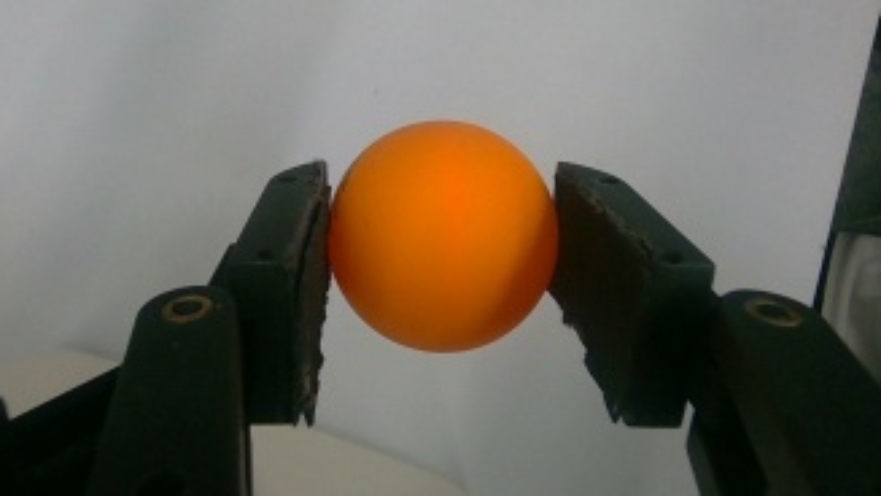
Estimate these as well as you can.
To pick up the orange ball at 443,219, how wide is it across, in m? Probably around 0.034 meters.
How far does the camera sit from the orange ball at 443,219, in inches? About 3.1 inches from the camera.
